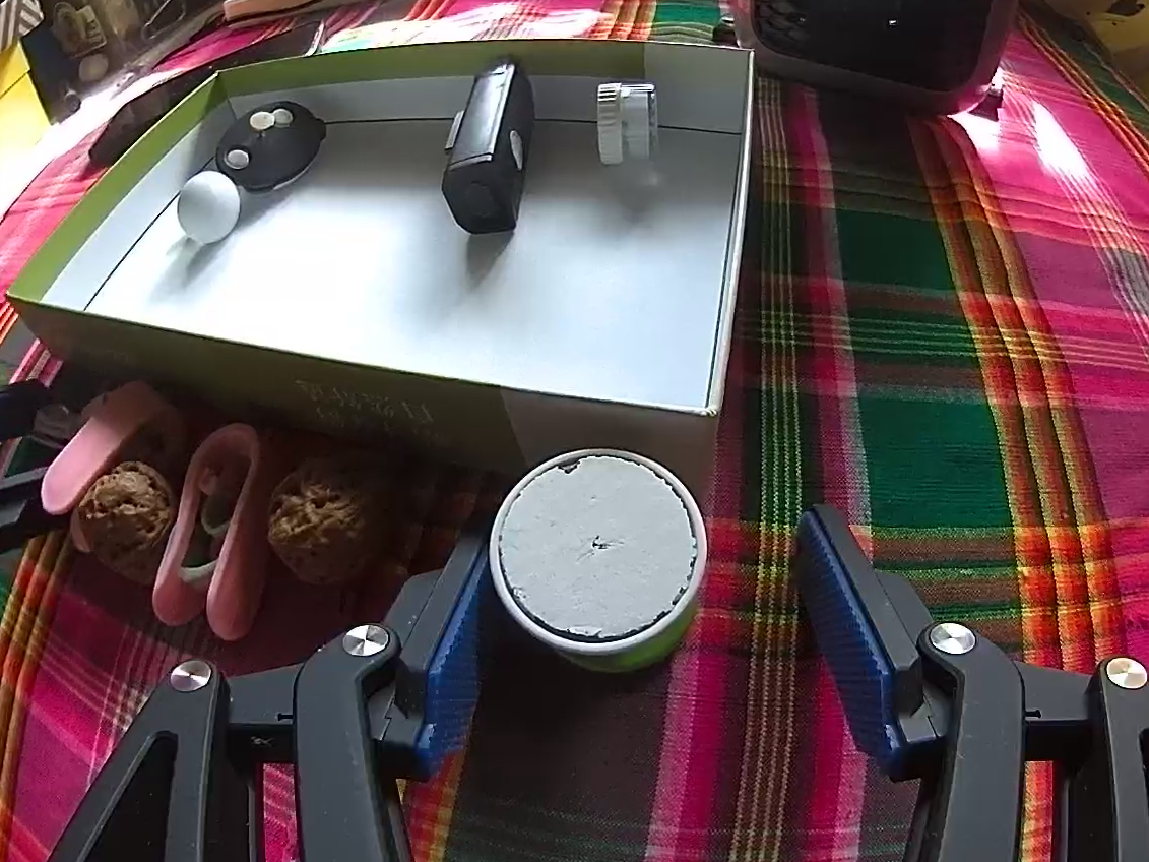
- 0.05 m wide hole, the round grey disc pass or not
A: No B: Yes
- B
- distance camera the round grey disc
A: 0.09 m B: 0.06 m C: 0.03 m D: 0.02 m
- A
